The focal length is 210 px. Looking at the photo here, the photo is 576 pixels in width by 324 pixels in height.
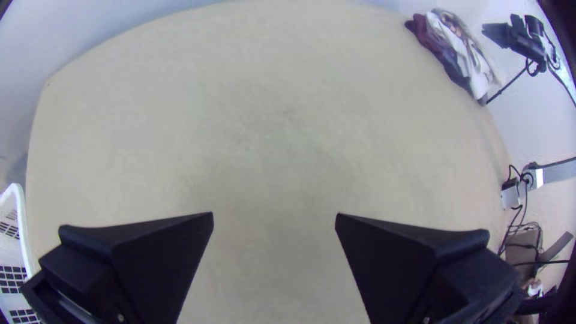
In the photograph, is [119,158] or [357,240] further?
[119,158]

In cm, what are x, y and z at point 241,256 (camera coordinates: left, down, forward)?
(2.9, 8.3, 17.6)

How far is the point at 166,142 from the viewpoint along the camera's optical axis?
0.663 ft

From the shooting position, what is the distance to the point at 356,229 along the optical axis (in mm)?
86

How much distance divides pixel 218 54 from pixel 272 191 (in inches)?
8.19

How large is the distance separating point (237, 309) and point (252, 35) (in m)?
0.368

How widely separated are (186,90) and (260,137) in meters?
0.113

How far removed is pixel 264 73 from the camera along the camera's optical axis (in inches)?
10.04

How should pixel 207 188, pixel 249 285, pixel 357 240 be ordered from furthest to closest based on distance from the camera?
pixel 207 188 > pixel 249 285 > pixel 357 240

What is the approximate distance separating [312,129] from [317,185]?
0.215 ft

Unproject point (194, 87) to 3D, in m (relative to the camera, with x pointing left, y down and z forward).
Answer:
(0.099, -0.097, 0.232)

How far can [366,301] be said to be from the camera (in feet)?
0.232

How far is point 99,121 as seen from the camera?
19.7cm

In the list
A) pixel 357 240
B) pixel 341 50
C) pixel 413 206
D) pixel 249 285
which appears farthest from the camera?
pixel 341 50

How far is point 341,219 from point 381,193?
0.496ft

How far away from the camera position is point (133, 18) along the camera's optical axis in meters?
0.266

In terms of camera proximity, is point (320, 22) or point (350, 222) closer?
point (350, 222)

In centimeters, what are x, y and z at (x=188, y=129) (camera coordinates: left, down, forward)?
(9.3, -4.0, 21.1)

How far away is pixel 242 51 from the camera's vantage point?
0.267 metres

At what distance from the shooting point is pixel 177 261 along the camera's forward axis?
0.069 meters

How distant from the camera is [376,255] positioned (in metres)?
0.069

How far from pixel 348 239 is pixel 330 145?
15.3 cm
